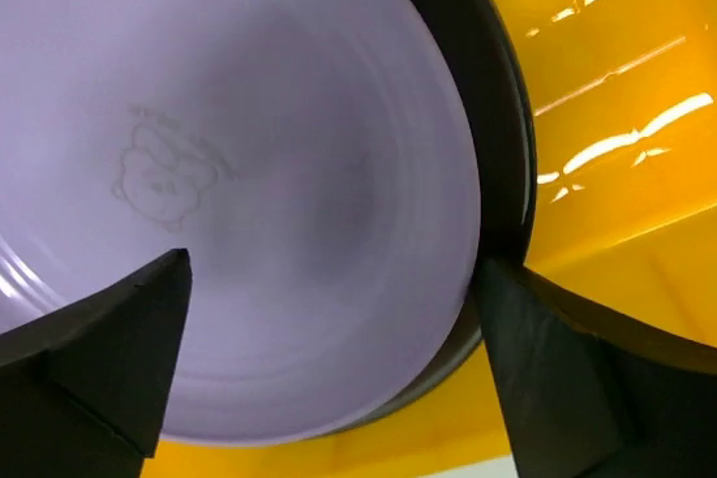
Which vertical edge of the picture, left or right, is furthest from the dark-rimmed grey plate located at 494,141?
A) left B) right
A) left

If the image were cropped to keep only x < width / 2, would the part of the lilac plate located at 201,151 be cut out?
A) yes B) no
B) no

